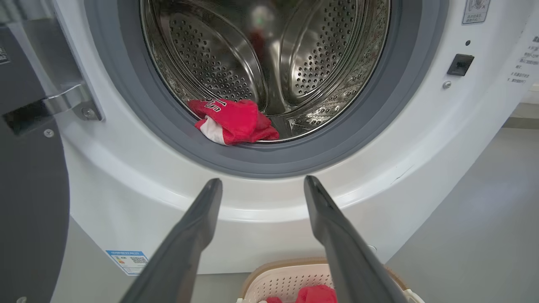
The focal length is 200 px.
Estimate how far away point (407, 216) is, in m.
0.34
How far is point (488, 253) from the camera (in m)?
0.50
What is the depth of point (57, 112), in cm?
17.5
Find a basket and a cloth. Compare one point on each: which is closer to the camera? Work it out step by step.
Basket: at (278, 280), depth ≈ 36.3 cm
Cloth: at (233, 124), depth ≈ 29.1 cm
Compare the depths: 29.1 < 36.3
Answer: cloth
